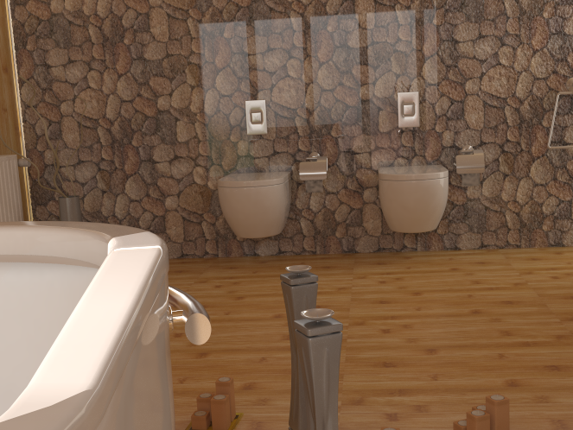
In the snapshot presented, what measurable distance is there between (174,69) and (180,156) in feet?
1.68

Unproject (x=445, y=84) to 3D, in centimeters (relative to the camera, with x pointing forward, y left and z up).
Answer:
(436, -90, 74)

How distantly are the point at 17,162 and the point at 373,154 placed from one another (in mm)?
2041

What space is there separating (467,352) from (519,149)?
2.01 metres

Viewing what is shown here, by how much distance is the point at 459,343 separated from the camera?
2.80 meters

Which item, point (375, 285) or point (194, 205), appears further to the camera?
point (194, 205)

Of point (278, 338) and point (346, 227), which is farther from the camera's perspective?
point (346, 227)

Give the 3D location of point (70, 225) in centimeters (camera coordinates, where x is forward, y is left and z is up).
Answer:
(143, 40, -2)

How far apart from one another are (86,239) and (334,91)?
10.6 feet

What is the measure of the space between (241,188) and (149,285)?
3.01 m

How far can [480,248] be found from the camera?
4.48m

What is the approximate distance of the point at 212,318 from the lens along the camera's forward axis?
3.32m

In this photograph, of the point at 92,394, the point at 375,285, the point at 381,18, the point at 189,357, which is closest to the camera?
the point at 92,394

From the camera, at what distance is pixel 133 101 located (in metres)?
4.57

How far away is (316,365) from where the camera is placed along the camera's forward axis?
4.97 feet

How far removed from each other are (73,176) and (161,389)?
3762mm

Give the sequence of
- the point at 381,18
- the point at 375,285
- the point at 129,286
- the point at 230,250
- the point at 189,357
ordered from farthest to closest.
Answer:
1. the point at 230,250
2. the point at 381,18
3. the point at 375,285
4. the point at 189,357
5. the point at 129,286

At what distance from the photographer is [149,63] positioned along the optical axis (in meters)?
4.52

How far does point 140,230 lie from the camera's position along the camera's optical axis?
1.32 metres

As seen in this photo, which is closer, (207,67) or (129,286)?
(129,286)

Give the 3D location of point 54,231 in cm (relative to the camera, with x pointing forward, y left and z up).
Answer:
(142, 43, -3)

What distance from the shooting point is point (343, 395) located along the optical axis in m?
2.36

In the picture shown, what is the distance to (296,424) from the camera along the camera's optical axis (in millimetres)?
2003
